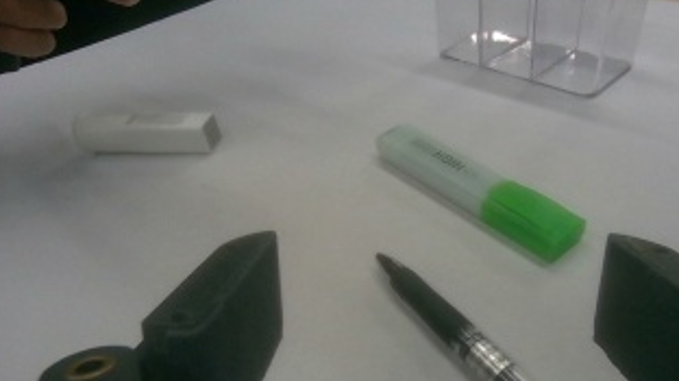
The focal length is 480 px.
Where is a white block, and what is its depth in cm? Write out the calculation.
Location: (146, 133)
Endpoints: (75, 132), (220, 132)
Size in pixels = 220 − 75 = 145 px
Actual size ≈ 9.4 cm
Distance from the camera = focal length × actual size / size in pixels = 480 × 9.4 / 145 = 31.1 cm
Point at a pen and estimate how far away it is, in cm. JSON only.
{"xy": [479, 349], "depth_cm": 16.2}
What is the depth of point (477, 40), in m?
0.33
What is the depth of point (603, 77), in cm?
28.9
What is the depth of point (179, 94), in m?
0.36
